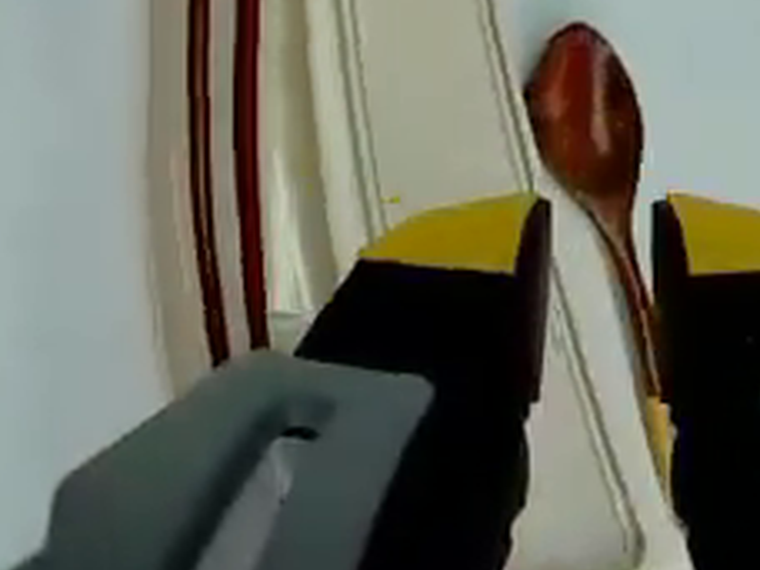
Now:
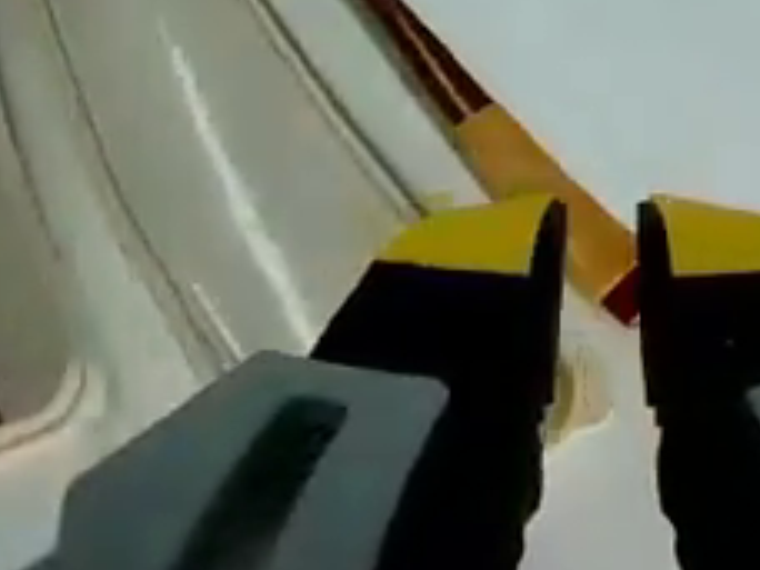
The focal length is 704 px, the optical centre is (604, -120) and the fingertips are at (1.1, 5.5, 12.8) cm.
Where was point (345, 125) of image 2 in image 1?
[579, 369]
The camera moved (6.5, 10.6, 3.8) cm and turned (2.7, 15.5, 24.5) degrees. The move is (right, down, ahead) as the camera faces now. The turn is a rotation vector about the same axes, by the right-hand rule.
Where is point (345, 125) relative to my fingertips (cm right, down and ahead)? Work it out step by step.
Match in image 1: (579, 369)
Lens distortion: too large to triangulate
Depth: about 13.4 cm
Right of the camera: about -5.4 cm
Down from the camera: about 5.1 cm
From the fingertips = (right, down, depth) - fingertips = (-5.4, 5.1, 13.4) - (1.1, 5.5, 12.8) = (-6.5, -0.4, 0.6) cm
Would the fingertips close on that exact spot? no
